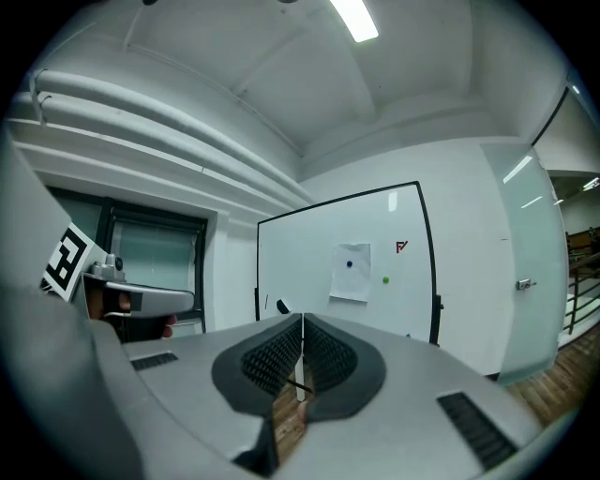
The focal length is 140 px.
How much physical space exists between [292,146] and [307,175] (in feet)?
1.925

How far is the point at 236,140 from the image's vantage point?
4.093 ft

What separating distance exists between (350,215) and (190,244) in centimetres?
140.3

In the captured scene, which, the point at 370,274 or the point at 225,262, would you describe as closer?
the point at 370,274

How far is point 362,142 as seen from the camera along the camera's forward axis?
61.48 inches

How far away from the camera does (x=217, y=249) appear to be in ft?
3.455

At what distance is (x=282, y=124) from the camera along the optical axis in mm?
1713

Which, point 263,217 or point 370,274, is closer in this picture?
point 370,274

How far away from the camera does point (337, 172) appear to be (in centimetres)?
165.9

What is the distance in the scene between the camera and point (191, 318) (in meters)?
1.023

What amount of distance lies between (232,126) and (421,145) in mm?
2064

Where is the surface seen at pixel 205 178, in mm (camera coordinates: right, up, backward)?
(-770, 504, -952)

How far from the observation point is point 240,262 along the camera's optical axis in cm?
122.9

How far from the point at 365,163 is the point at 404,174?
474 millimetres

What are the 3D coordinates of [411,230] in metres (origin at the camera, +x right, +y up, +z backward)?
(0.532, 0.056, -0.591)

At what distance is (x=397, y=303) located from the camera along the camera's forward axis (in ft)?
1.893

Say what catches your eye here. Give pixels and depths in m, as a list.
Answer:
- sheet (352, 273): 0.725 m

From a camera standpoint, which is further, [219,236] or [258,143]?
[258,143]
